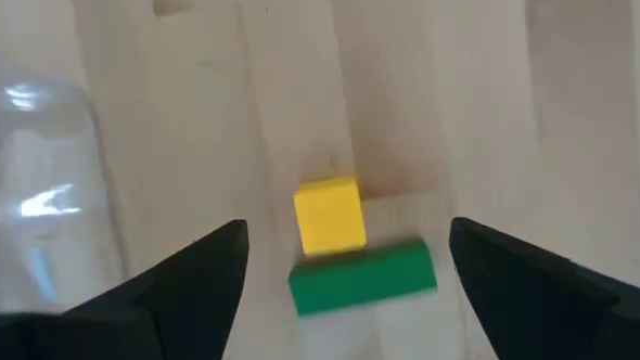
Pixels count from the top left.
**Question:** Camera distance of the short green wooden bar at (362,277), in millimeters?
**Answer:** 169 mm

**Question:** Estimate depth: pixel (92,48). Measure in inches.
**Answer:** 7.3 in

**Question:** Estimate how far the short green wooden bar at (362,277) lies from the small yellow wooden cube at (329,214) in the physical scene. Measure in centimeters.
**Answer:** 3.9 cm

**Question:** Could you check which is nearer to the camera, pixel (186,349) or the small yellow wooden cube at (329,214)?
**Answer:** Pixel (186,349)

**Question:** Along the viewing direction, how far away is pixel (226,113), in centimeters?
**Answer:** 18.4 cm

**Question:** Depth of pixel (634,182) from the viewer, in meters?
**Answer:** 0.173 m

